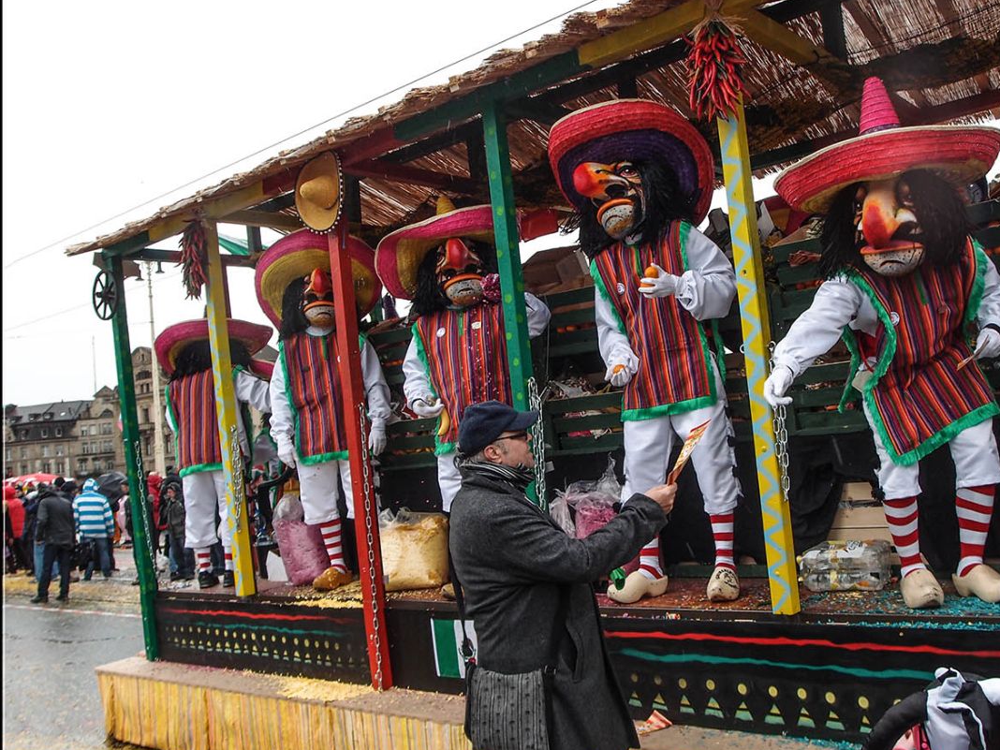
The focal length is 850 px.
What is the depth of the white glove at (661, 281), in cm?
363.1
